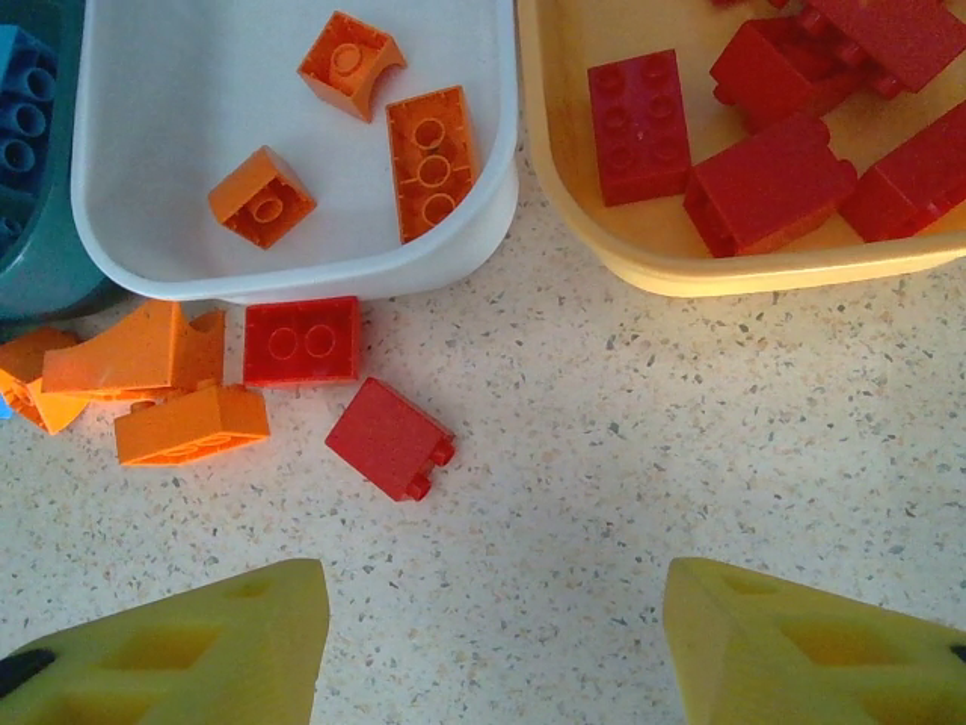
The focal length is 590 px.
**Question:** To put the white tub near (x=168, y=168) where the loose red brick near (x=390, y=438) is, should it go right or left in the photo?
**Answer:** right

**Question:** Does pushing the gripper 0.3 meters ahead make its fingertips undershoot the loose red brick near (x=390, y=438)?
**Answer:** no

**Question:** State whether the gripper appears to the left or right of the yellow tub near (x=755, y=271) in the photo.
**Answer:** left

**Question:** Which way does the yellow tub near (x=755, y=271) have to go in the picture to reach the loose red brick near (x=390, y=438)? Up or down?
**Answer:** down

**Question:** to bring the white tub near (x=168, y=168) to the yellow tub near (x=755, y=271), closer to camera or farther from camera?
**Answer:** closer

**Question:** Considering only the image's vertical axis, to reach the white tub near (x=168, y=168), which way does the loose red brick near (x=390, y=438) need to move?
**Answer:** up

